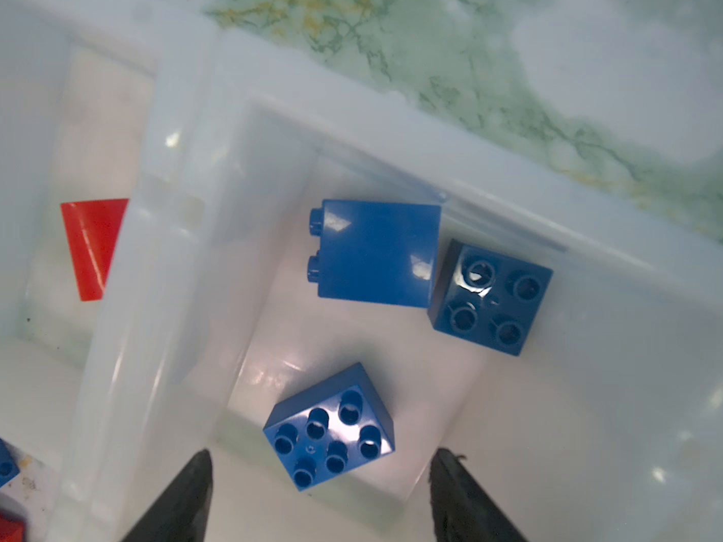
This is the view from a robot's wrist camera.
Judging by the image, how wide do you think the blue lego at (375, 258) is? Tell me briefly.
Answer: Something like 0.038 metres.
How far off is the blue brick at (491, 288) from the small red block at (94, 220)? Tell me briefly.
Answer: 0.140 metres or so.
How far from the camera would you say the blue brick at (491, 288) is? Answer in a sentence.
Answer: Its depth is about 0.122 metres.
